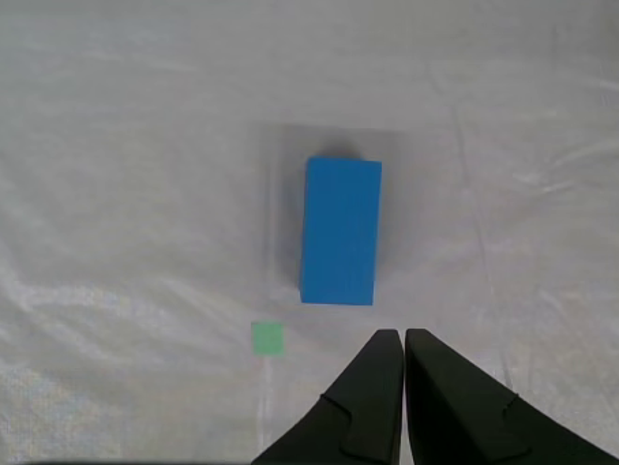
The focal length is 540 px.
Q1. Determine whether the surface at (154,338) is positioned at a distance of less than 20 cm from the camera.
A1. No.

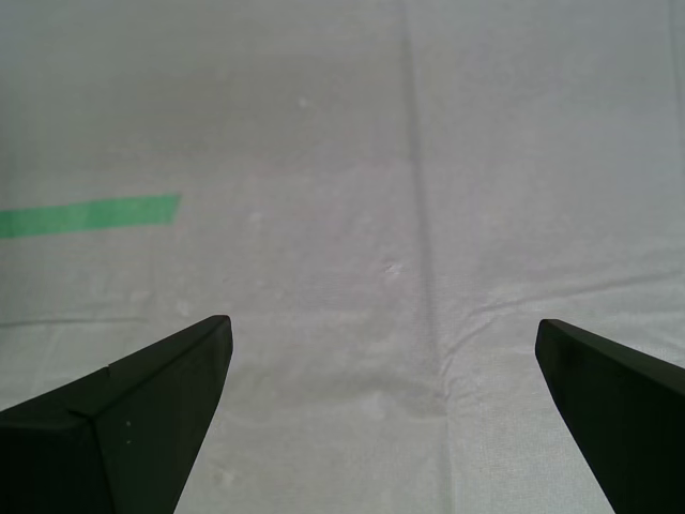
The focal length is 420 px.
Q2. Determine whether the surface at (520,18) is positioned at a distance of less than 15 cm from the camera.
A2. No.

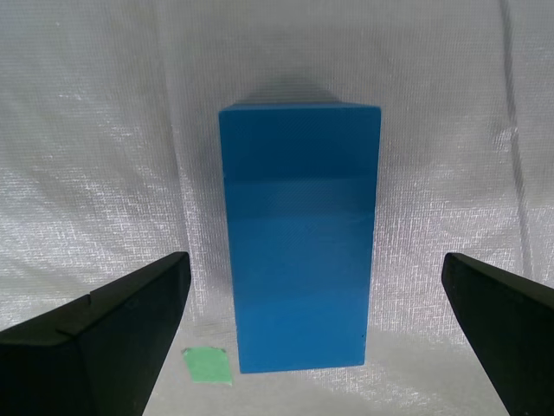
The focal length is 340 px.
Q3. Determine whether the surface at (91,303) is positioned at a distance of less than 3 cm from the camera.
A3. No.

